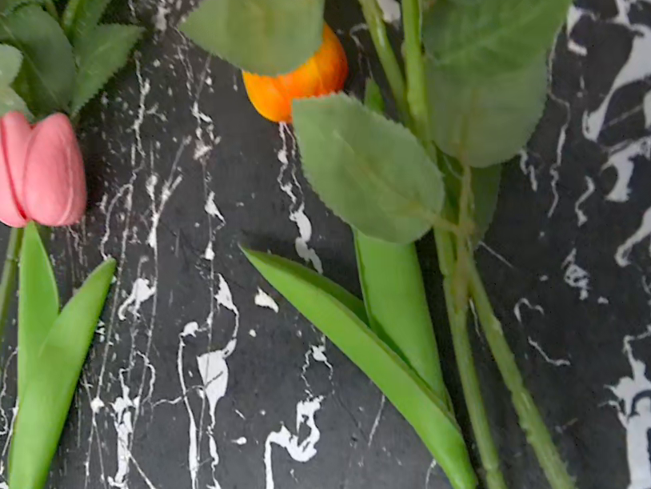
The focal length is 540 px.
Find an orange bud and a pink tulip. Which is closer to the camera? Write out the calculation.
Orange bud: at (320, 75), depth ≈ 17.8 cm
Pink tulip: at (37, 189), depth ≈ 21.5 cm
Compare the depths: 17.8 < 21.5
Closer to the camera: orange bud
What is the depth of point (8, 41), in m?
0.237
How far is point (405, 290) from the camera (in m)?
0.171
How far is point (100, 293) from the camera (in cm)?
23.1
